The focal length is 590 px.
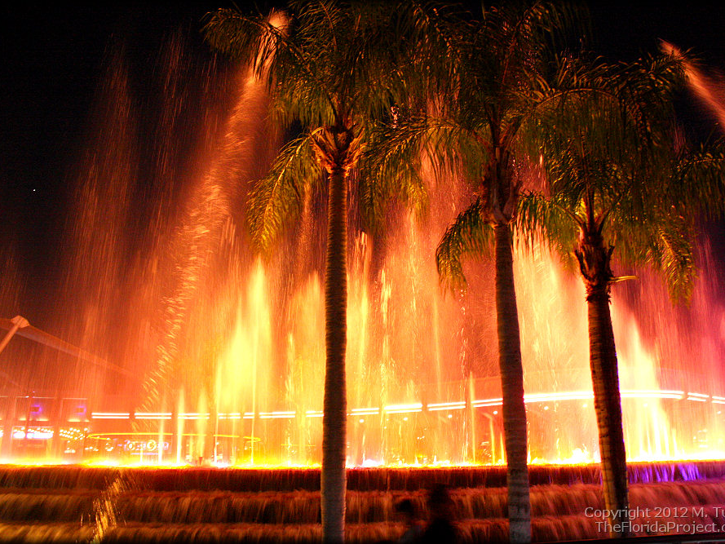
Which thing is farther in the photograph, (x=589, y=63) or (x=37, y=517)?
(x=37, y=517)

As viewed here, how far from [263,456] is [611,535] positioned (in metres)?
14.7

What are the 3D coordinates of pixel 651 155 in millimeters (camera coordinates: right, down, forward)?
(4665, -1884, 9389)

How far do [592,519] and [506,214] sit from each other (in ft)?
23.6

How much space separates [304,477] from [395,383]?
1709cm

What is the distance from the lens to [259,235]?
13.0m

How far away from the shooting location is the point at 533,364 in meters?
27.2

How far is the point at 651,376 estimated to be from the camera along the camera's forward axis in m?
26.1

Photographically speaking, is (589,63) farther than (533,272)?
No

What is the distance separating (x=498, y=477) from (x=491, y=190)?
274 inches

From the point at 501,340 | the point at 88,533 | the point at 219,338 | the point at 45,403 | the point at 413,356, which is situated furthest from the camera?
the point at 45,403

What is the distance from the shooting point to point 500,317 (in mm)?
9674

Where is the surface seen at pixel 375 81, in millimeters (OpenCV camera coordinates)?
(233, -3393, 10451)

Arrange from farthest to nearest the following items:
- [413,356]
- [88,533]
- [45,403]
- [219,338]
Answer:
[45,403]
[413,356]
[219,338]
[88,533]

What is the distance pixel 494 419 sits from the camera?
3112 centimetres

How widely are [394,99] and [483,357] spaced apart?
23190 millimetres

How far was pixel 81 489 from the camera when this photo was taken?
44.4ft

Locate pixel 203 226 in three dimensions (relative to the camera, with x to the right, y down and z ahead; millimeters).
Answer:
(-5554, -1595, 20689)

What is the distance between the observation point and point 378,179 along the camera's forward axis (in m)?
11.4

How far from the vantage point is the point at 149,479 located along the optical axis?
13379 mm

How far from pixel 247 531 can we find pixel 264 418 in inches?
604

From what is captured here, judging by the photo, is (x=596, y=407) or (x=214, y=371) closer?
(x=596, y=407)

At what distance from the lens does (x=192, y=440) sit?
29.8m
